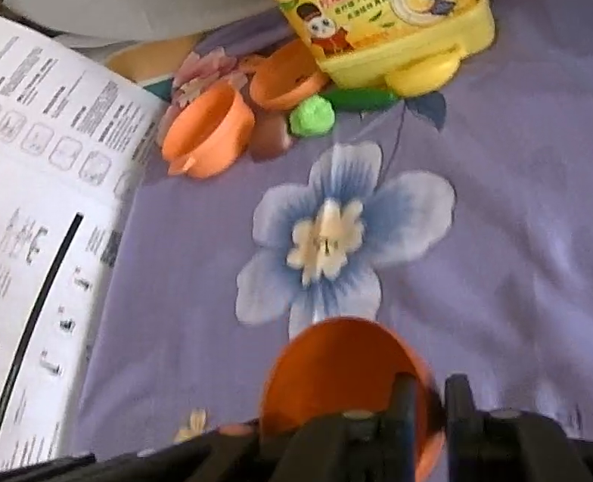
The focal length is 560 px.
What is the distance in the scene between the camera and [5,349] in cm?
49.9

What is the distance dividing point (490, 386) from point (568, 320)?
2.01 inches

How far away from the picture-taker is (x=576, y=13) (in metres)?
0.366

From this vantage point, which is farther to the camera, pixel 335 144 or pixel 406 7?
pixel 335 144

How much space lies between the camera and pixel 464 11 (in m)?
0.376

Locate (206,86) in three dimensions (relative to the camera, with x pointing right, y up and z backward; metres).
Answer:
(-0.105, 0.170, -0.609)

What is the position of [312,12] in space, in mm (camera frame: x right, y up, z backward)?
(6, 171, -401)

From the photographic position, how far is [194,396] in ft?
1.252

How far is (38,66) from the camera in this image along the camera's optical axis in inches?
25.80

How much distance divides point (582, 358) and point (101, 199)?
0.534 m

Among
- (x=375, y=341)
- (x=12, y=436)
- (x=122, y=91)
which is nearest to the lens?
(x=375, y=341)

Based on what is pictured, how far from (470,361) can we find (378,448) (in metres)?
0.193

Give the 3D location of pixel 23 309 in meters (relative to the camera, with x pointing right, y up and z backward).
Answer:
(-0.283, -0.065, -0.523)

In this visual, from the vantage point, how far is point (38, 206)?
22.79 inches

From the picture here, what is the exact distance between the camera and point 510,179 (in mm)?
321

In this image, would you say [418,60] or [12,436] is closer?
[418,60]

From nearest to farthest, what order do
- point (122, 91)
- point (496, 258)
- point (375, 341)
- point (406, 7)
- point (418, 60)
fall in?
point (375, 341) → point (496, 258) → point (406, 7) → point (418, 60) → point (122, 91)

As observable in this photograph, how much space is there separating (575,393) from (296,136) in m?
0.317

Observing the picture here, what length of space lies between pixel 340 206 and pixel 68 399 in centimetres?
32.8

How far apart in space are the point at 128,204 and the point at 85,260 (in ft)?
0.296

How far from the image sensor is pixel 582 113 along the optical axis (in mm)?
314

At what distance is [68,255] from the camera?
22.40 inches
